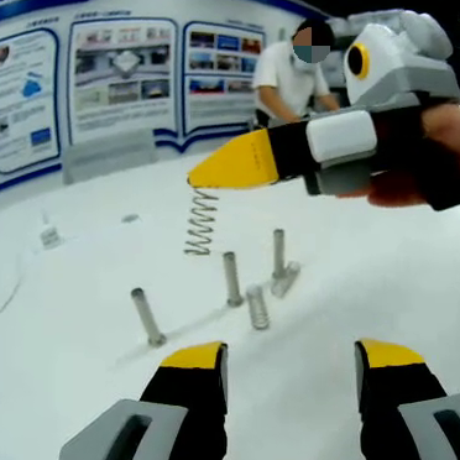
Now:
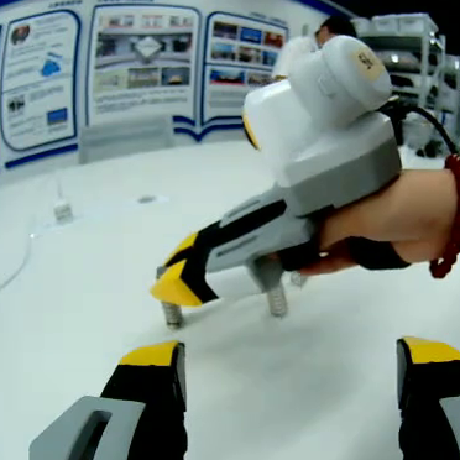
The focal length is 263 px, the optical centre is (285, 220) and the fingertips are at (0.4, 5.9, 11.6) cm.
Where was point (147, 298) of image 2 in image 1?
[133, 318]
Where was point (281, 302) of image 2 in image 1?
[263, 315]
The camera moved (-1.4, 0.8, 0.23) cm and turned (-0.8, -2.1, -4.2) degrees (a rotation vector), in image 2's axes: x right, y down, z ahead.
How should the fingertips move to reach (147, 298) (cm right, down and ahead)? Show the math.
Match in image 1: (133, 318)
Lens distortion: too large to triangulate
Estimated depth ≈ 22.6 cm
Right of the camera ≈ -13.7 cm
Down from the camera ≈ 7.8 cm
From the fingertips = (right, down, depth) − fingertips = (-13.7, 7.8, 22.6) − (0.4, 5.9, 11.6) = (-14.1, 1.9, 11.0) cm
Between the fingers? no
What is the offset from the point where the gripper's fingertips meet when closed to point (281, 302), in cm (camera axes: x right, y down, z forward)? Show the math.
Match in image 1: (263, 315)
Lens distortion: too large to triangulate
Estimated depth ≈ 22.9 cm
Right of the camera ≈ -0.4 cm
Down from the camera ≈ 7.4 cm
From the fingertips = (right, down, depth) − fingertips = (-0.4, 7.4, 22.9) − (0.4, 5.9, 11.6) = (-0.8, 1.5, 11.3) cm
Between the fingers? no
